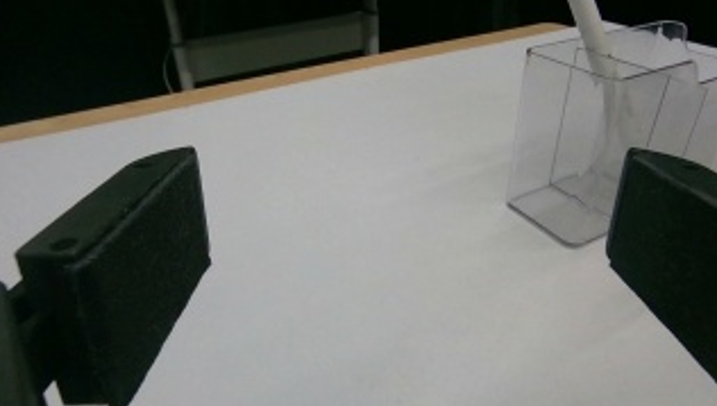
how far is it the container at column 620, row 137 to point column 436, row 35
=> Approximately 199.5cm.
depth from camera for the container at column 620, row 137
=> Maybe 24.8cm.
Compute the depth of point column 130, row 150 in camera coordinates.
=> I'd estimate 41.7cm.
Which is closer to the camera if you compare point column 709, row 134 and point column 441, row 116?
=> Point column 709, row 134 is the nearer one.
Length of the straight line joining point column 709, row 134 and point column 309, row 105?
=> Estimated: 33.2cm.
